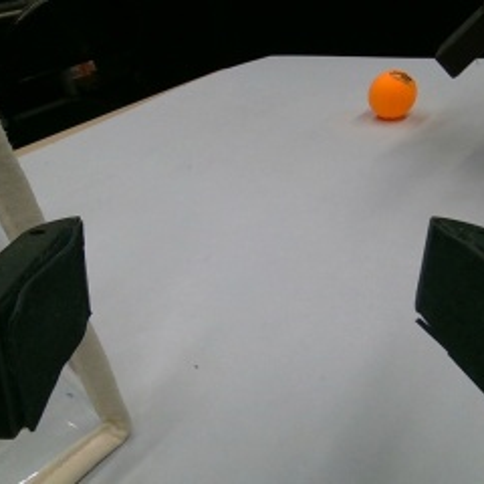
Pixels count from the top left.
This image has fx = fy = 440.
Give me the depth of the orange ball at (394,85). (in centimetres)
36.6 centimetres
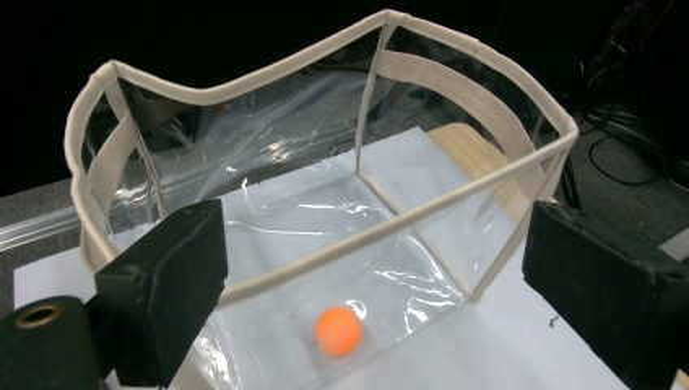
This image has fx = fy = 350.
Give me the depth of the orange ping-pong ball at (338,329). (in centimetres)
29.5 centimetres
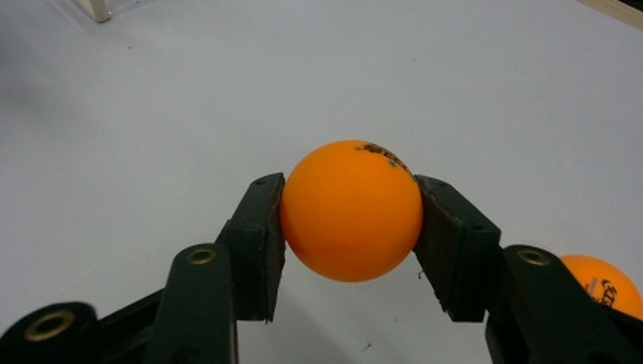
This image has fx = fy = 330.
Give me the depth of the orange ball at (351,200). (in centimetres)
6.7 centimetres
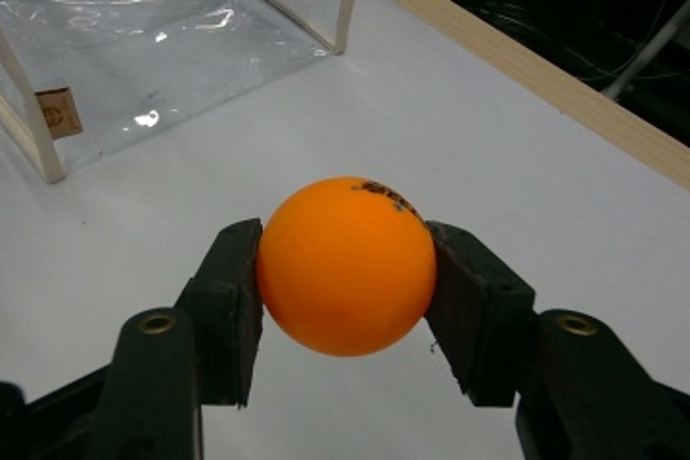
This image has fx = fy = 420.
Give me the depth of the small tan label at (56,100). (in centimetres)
21.9 centimetres
